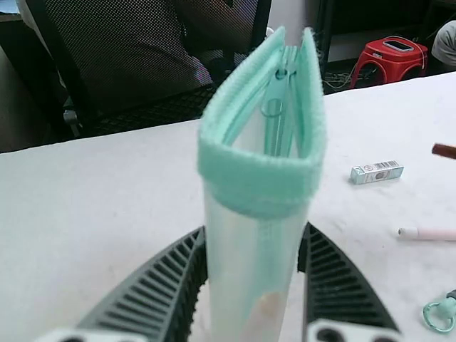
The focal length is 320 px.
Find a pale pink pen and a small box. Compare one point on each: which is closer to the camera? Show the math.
Pale pink pen: pixel (427, 232), depth ~ 30.7 cm
Small box: pixel (377, 172), depth ~ 37.2 cm
Depths: 30.7 < 37.2
Answer: pale pink pen
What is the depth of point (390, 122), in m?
0.485
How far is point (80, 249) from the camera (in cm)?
31.9
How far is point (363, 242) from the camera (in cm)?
30.9
